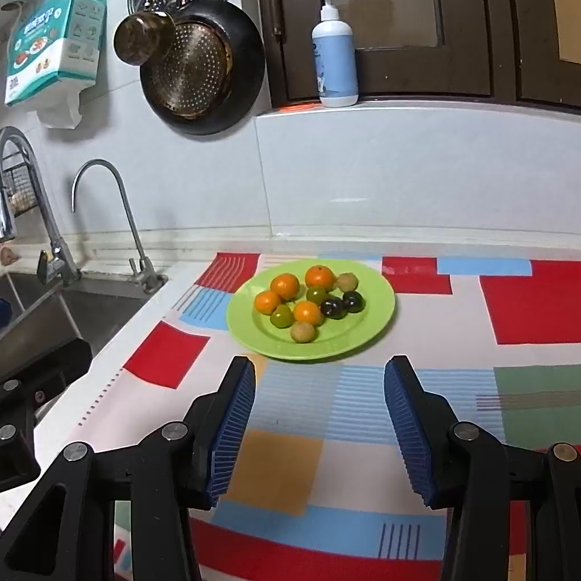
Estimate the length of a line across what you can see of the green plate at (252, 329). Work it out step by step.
Real size: about 21.3 cm
Edge pixels: (227, 322), (394, 296)
Apparent size = sqrt((394 - 227)^2 + (322 - 296)^2) = 169 px
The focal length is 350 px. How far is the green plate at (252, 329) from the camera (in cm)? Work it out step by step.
Depth = focal length * real size / apparent size = 350 * 21.3 / 169 = 44.1 cm
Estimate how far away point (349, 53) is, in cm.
42.3
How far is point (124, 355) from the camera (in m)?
0.407
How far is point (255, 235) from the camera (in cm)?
58.8
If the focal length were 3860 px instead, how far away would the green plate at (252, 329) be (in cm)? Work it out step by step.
Depth = focal length * real size / apparent size = 3860 * 21.3 / 169 = 486.5 cm
